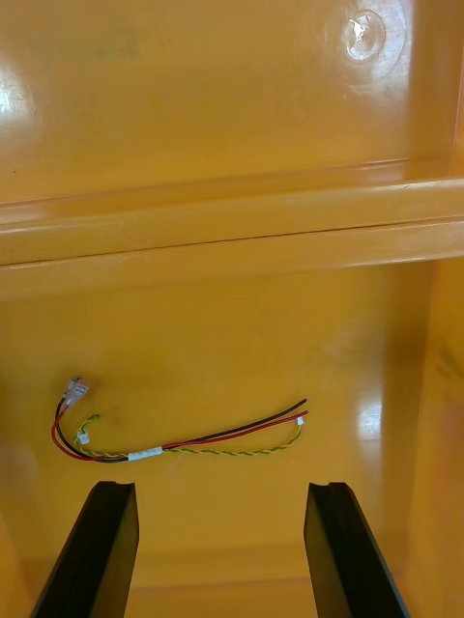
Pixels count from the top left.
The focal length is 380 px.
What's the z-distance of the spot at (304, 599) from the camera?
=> 296 mm
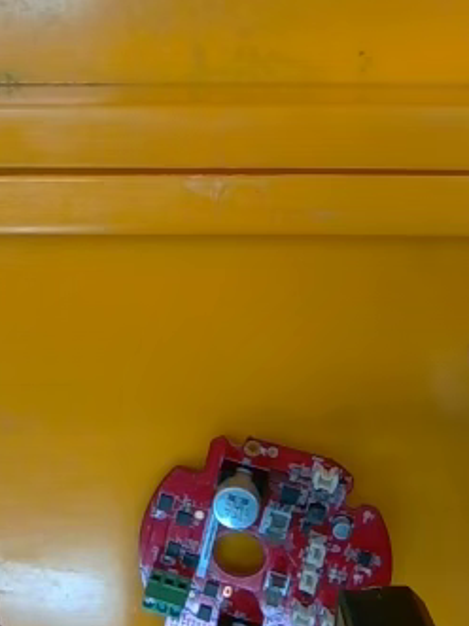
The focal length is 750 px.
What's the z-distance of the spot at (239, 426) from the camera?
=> 271 mm
